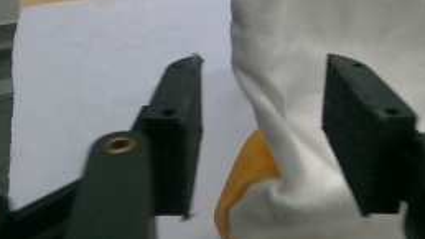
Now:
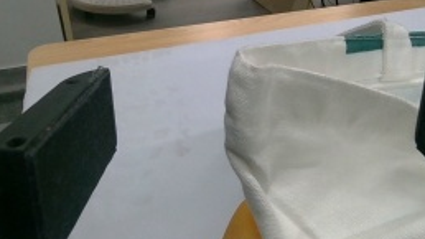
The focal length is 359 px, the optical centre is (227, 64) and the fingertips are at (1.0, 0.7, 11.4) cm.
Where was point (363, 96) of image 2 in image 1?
[399, 0]
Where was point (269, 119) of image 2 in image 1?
[285, 31]
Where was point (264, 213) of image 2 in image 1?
[281, 142]
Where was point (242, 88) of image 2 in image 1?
out of view
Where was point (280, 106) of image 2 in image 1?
[298, 15]
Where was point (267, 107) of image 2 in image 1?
[283, 16]
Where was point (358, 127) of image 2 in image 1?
[389, 43]
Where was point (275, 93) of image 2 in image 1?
out of view
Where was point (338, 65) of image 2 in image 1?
out of view
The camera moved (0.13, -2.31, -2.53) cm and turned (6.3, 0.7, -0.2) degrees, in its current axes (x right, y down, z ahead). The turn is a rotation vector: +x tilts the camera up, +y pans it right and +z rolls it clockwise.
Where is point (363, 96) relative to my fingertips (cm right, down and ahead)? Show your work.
Match in image 1: (399, 0)
Lens distortion: small
Corrected for the turn = (399, 0) rotated by (-6.3, -0.7, 0.2) degrees = (392, 41)
Disparity in y = 41 − 96 = -55 px
Pixels from centre = 41 − 64 = -23 px
Depth = (focal length × move down − pixels from centre × move ahead) ÷ disparity = (359 × (-2.31) − (-23) × (-2.53)) ÷ (-55) = (-829.29 − 58.19) ÷ (-55) = -887.48 ÷ (-55) = 16.1 cm
Right of the camera = (x − centre x) × depth ÷ focal length = (363 − 227) × 16.1 ÷ 359 = 6.1 cm
Down from the camera = (y − centre y) × depth ÷ focal length = (96 − 64) × 16.1 ÷ 359 = 1.4 cm
From the fingertips = (right, down, depth) − fingertips = (6.1, 1.4, 16.1) − (1.0, 0.7, 11.4) = (5.1, 0.7, 4.7) cm
Is that point where the fingertips would close? no
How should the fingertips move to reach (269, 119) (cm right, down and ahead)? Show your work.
Match in image 1: (285, 31)
Lens distortion: small
Corrected for the turn = (285, 31) rotated by (-6.3, -0.7, 0.2) degrees = (280, 71)
Disparity in y = 71 − 119 = -48 px
Pixels from centre = 71 − 64 = 7 px
Depth = (focal length × move down − pixels from centre × move ahead) ÷ disparity = (359 × (-2.31) − 7 × (-2.53)) ÷ (-48) = (-829.29 − (-17.71)) ÷ (-48) = -811.58 ÷ (-48) = 16.9 cm
Right of the camera = (x − centre x) × depth ÷ focal length = (269 − 227) × 16.9 ÷ 359 = 2.0 cm
Down from the camera = (y − centre y) × depth ÷ focal length = (119 − 64) × 16.9 ÷ 359 = 2.6 cm
From the fingertips = (right, down, depth) − fingertips = (2.0, 2.6, 16.9) − (1.0, 0.7, 11.4) = (1.0, 1.9, 5.5) cm
Is that point where the fingertips would close? no
